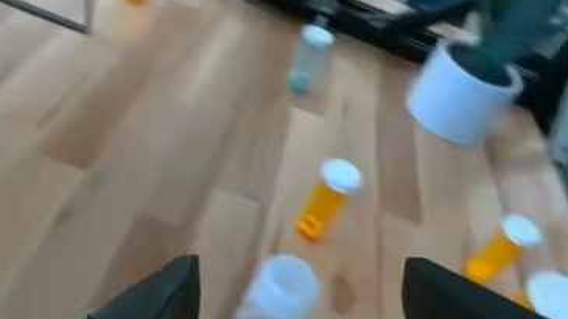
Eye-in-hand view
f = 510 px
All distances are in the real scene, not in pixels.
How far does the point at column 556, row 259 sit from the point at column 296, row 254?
I'd say 27 cm.
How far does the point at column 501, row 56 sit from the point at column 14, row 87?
I'd say 44 cm.
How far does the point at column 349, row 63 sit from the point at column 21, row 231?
I'd say 42 cm.
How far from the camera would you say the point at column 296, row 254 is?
36 cm.
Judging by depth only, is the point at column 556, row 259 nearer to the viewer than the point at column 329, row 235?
No
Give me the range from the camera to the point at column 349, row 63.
About 61 cm.
